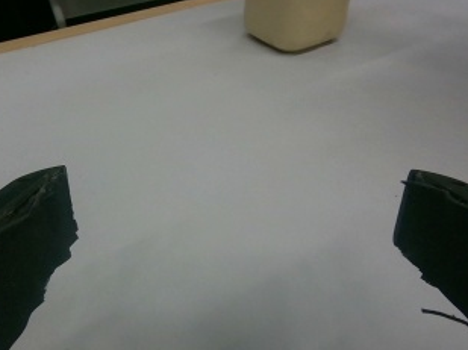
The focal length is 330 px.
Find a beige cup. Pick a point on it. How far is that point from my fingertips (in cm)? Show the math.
Where the fingertips would meet: at (231, 190), depth: about 11.4 cm
Beige cup: at (296, 14), depth: about 28.6 cm
Forward = object depth - fingertip depth = 28.6 - 11.4 = 17.2 cm
Right of the fingertips: about 7.2 cm
Down from the fingertips: about -14.2 cm
Straight-line distance = sqrt(forward^2 + right^2 + down^2) = sqrt(17.2^2 + 7.2^2 + (-14.2)^2) = 23.4 cm
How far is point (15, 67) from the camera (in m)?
0.326
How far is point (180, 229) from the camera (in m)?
0.173
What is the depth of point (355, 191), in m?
0.186
